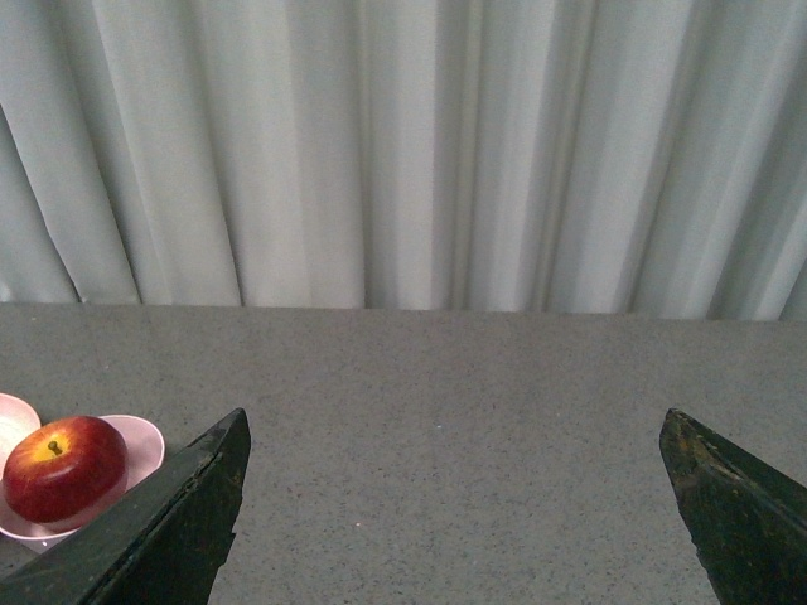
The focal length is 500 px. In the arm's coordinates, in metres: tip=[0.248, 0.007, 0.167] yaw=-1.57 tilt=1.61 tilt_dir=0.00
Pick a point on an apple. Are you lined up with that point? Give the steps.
Apple: pixel (66, 473)
Where the gripper would land if lowered straight down: below the picture
Offset right in the picture ~ -0.255 m
Offset up in the picture ~ 0.184 m
Picture right, in the arm's axes = (cos(yaw), sin(yaw)) = (cos(-1.57), sin(-1.57)) = (0.001, -1.000)
Picture up, in the arm's axes = (-sin(yaw), cos(yaw)) = (1.000, 0.001)
Move = offset right * picture right + offset up * picture up = -0.255 * (0.001, -1.000) + 0.184 * (1.000, 0.001) = (0.184, 0.255) m
New position = tip + move = (0.248, 0.007) + (0.184, 0.255) = (0.432, 0.262) m
Distance to move = sqrt(0.184**2 + 0.255**2) = 0.314 m
Lined up (within 0.02 m)? 0.314 >= 0.02, so no
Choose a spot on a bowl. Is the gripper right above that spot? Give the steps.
Bowl: pixel (141, 435)
Where the gripper would land if lowered straight down: below the picture
Offset right in the picture ~ -0.243 m
Offset up in the picture ~ 0.258 m
Picture right, in the arm's axes = (cos(yaw), sin(yaw)) = (cos(-1.57), sin(-1.57)) = (0.001, -1.000)
Picture up, in the arm's axes = (-sin(yaw), cos(yaw)) = (1.000, 0.001)
Move = offset right * picture right + offset up * picture up = -0.243 * (0.001, -1.000) + 0.258 * (1.000, 0.001) = (0.258, 0.243) m
New position = tip + move = (0.248, 0.007) + (0.258, 0.243) = (0.506, 0.250) m
Distance to move = sqrt(0.258**2 + 0.243**2) = 0.354 m
Lined up (within 0.02 m)? 0.354 >= 0.02, so no
